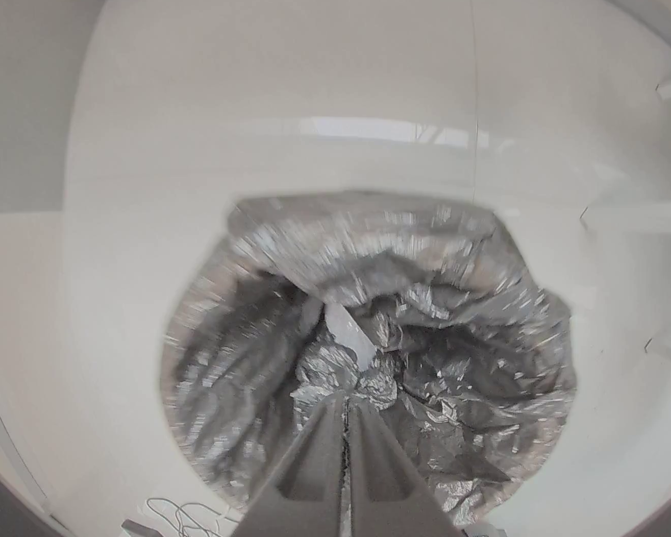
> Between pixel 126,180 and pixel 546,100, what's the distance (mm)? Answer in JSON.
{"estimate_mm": 691}
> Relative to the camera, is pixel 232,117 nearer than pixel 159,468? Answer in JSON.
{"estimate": true}
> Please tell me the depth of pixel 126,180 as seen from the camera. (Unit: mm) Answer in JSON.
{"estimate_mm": 373}
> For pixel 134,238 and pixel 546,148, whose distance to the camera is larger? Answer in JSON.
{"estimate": "pixel 134,238"}
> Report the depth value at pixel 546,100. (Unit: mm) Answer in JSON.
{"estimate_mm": 277}
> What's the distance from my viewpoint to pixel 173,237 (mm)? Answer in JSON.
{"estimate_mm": 378}
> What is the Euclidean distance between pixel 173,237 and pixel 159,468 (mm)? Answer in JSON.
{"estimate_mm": 604}
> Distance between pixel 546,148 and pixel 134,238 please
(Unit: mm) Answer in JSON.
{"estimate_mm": 669}
